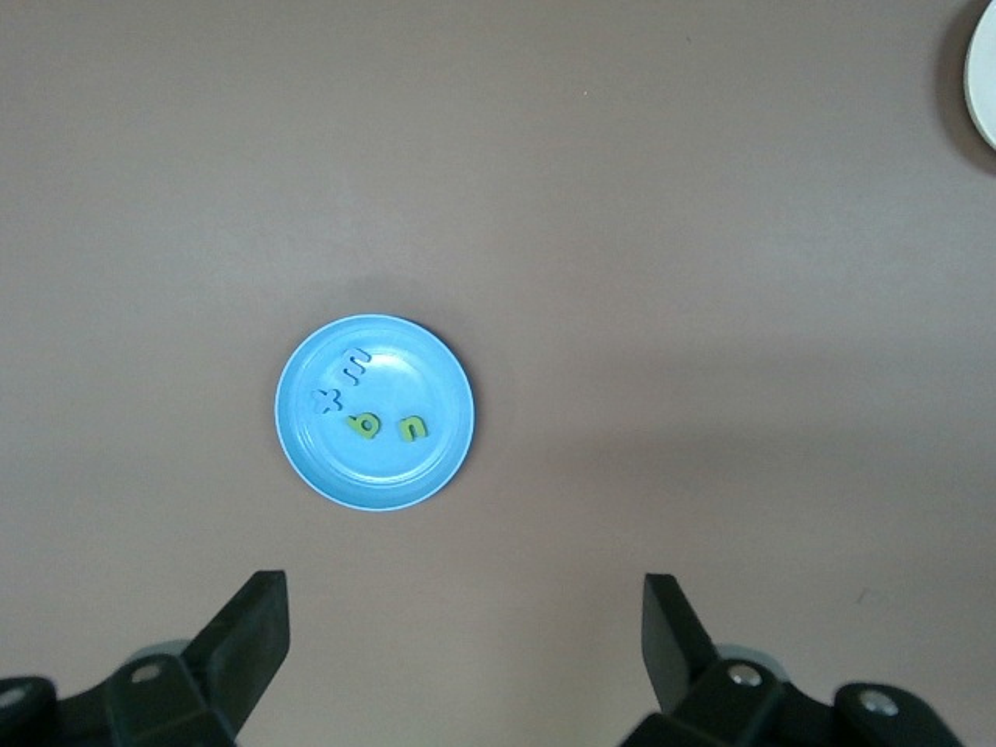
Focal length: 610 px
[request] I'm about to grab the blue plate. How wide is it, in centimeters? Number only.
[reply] 19.8
